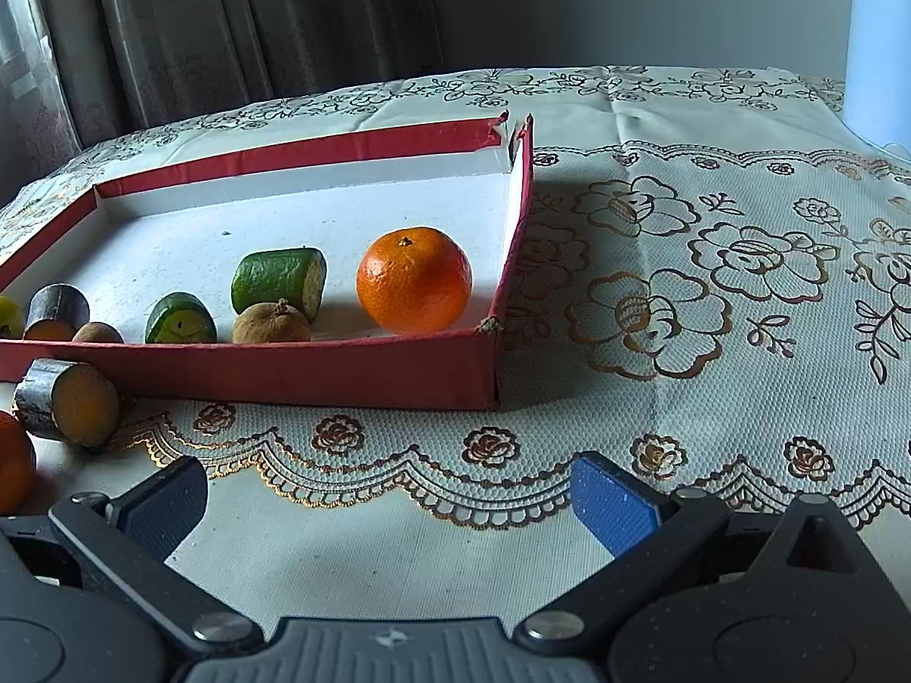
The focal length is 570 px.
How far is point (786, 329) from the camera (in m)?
0.182
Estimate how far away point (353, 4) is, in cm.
107.7
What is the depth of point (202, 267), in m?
0.307
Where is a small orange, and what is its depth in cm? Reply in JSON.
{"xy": [414, 277], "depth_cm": 20.4}
